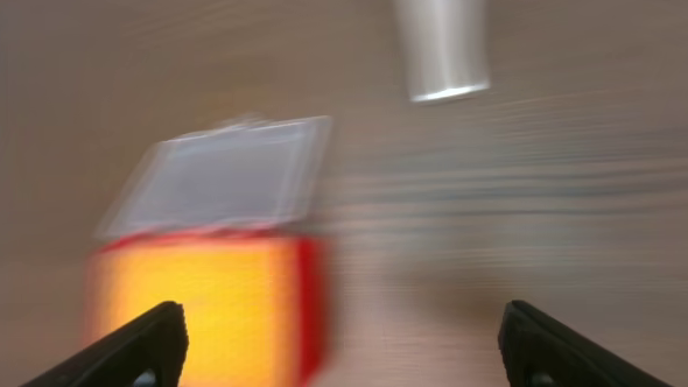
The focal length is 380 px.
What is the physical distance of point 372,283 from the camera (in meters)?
0.24

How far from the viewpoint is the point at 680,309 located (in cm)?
19.1

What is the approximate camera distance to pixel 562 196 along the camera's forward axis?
0.21 m

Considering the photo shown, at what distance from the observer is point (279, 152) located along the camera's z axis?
27.5cm

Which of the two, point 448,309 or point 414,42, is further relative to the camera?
point 414,42

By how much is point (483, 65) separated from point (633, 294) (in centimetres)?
15.1

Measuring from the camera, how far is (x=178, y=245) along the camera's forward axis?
0.22 metres

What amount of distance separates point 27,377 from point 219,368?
25.3cm

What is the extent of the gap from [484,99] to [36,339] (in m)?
0.41

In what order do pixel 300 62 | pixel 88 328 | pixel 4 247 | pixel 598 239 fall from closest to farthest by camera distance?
pixel 598 239 → pixel 300 62 → pixel 88 328 → pixel 4 247

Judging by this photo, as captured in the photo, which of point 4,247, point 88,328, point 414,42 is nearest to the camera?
point 414,42

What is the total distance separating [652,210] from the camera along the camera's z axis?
20.0 centimetres

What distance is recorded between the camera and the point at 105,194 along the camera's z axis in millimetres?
326

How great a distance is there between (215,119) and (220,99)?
0.053 ft

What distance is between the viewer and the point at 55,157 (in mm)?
351

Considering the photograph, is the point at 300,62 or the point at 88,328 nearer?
the point at 300,62

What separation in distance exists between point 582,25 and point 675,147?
84 millimetres

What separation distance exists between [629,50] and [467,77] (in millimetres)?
86

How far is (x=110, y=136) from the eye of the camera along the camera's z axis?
0.33 meters

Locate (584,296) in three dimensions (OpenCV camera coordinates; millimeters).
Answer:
(129, 55, 205)

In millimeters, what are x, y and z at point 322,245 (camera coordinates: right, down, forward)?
(-14, 35, 257)

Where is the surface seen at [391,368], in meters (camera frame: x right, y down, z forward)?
(0.029, 0.107, 0.234)

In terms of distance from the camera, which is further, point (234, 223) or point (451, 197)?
point (234, 223)
